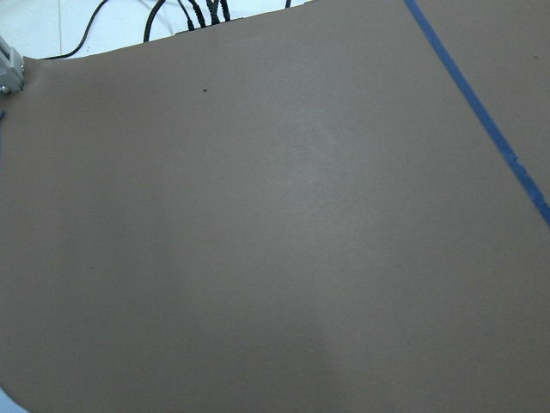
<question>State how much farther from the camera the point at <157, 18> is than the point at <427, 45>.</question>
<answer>0.191 metres</answer>
